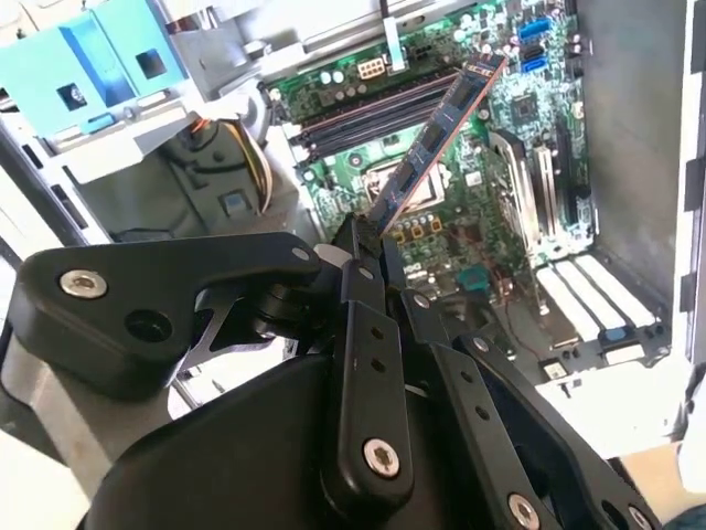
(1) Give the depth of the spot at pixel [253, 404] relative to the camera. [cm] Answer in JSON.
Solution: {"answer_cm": 6.9}
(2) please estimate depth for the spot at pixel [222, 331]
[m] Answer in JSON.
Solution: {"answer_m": 0.101}
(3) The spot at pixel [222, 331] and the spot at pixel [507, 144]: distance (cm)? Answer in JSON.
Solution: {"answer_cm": 27.6}
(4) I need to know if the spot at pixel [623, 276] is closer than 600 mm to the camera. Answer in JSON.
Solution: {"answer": true}
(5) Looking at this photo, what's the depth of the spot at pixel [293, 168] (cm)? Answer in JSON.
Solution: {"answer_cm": 39.1}
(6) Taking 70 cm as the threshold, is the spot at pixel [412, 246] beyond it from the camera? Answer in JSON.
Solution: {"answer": false}
